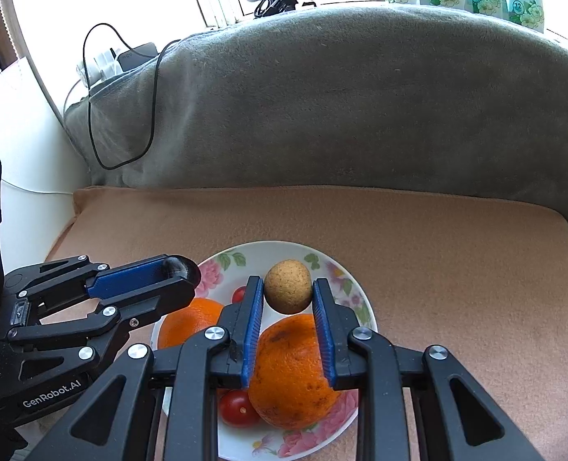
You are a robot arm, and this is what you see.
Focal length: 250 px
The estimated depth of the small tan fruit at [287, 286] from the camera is 11.4 centimetres.
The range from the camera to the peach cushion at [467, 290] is 16.8 centimetres.
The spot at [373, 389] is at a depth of 5.5 centimetres.
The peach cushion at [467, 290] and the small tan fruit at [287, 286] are 16.4 centimetres apart.
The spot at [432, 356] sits 6.4 centimetres from the camera.
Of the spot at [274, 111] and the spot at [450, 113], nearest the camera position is the spot at [450, 113].
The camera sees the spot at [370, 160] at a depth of 22.1 centimetres.
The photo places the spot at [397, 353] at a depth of 7.2 centimetres.
